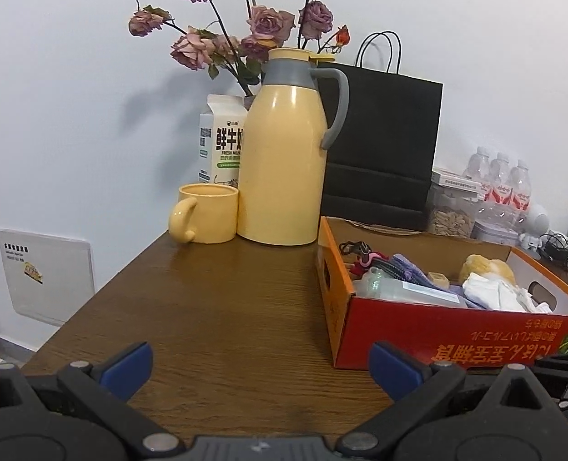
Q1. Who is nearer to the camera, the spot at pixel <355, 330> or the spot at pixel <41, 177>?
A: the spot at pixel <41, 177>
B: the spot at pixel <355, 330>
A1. B

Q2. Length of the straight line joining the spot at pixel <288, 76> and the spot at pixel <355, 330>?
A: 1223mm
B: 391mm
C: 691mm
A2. B

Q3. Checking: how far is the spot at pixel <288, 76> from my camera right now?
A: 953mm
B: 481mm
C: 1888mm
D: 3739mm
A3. B

